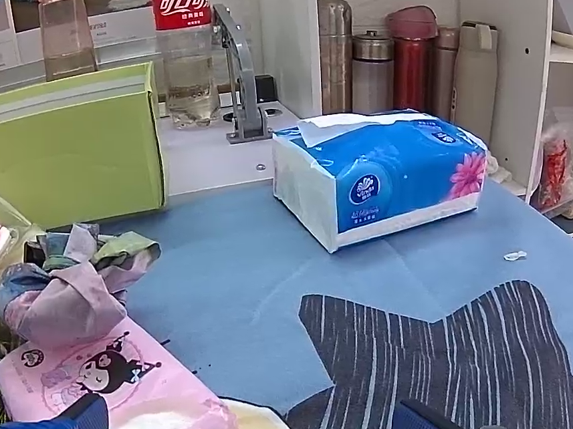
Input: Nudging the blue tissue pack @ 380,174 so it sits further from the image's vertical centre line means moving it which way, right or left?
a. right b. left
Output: a. right
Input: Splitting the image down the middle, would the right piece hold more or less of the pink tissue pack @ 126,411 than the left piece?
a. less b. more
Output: a. less
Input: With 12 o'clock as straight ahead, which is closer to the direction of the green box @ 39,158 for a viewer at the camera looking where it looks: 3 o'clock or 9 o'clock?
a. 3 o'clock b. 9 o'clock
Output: b. 9 o'clock
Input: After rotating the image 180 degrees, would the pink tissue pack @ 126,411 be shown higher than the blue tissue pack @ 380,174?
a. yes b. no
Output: a. yes
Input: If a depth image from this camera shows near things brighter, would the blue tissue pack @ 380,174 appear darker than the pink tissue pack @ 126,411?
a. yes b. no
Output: a. yes
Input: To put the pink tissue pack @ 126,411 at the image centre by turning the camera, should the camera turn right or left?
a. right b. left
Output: b. left
